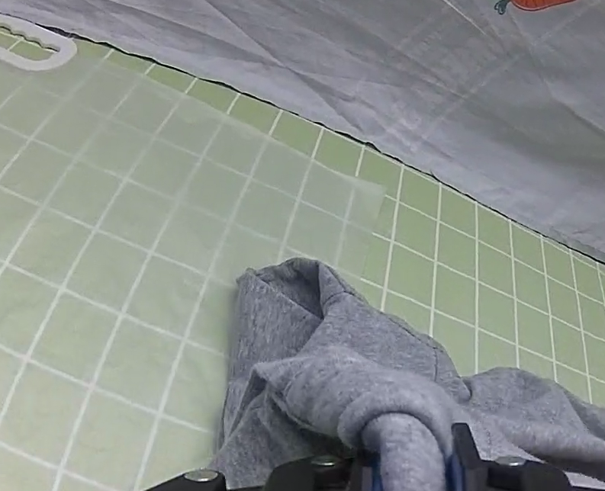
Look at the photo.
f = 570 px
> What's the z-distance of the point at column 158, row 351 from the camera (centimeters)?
Roughly 30 cm
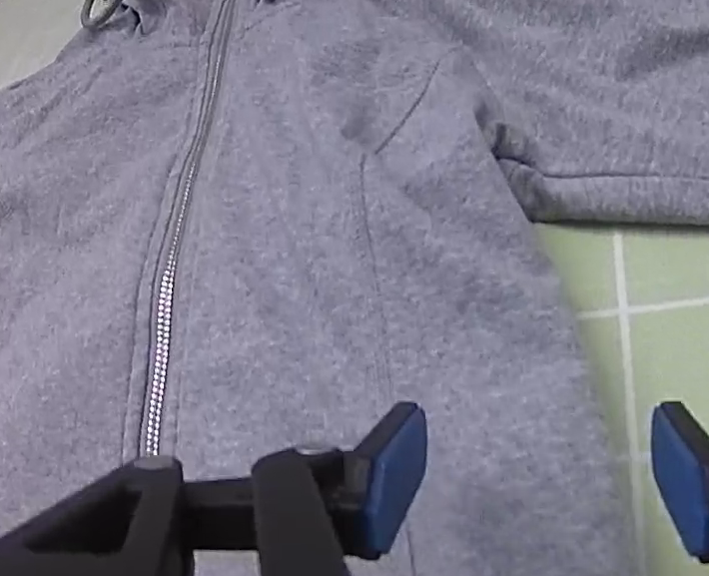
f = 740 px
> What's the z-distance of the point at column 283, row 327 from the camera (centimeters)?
Roughly 25 cm
